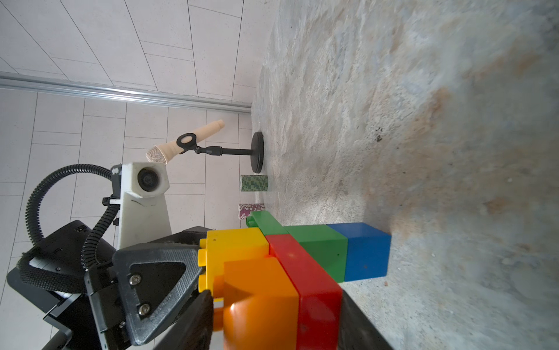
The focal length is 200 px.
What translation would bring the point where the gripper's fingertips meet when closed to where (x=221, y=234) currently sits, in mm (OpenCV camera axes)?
(-35, -19, 42)

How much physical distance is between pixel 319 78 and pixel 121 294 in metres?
0.297

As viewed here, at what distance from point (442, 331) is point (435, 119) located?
0.398 feet

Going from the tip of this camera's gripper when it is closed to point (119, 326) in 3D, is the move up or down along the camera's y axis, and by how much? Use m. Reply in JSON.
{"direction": "down", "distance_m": 0.049}

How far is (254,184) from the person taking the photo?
502 mm

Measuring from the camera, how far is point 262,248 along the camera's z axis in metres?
0.123

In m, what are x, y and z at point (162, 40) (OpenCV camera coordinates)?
(-0.297, -0.369, 0.536)

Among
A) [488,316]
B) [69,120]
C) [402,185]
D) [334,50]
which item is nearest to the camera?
[488,316]

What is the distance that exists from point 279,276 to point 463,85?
140 mm

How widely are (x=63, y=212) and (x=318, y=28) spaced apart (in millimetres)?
825

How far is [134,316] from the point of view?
142mm

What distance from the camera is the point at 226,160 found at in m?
0.762

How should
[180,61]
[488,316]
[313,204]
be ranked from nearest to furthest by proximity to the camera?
[488,316] < [313,204] < [180,61]

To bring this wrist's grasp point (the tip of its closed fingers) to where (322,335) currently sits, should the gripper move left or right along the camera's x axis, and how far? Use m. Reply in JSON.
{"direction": "right", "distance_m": 0.021}

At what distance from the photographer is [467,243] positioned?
0.107m

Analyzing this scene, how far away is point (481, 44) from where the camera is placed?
102 mm

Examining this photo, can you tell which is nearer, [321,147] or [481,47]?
[481,47]

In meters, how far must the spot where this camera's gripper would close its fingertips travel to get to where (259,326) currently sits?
0.019

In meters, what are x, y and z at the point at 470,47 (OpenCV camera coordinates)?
(0.109, -0.070, 0.107)

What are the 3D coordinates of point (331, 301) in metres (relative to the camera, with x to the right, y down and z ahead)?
(0.025, 0.045, 0.082)

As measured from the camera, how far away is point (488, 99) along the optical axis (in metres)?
0.100

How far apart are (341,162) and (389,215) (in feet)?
0.251

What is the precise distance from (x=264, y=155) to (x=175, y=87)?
43.5 cm

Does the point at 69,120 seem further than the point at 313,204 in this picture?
Yes

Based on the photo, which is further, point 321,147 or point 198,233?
point 321,147

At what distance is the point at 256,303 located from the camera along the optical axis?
77 mm

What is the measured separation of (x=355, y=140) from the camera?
7.65 inches
